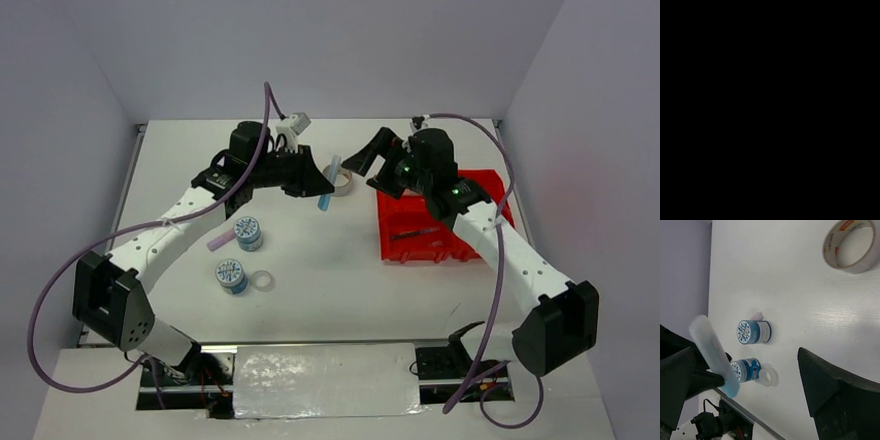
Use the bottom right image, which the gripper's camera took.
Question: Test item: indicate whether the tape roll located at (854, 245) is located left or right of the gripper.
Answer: right

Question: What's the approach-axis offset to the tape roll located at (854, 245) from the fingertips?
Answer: 23.9 cm

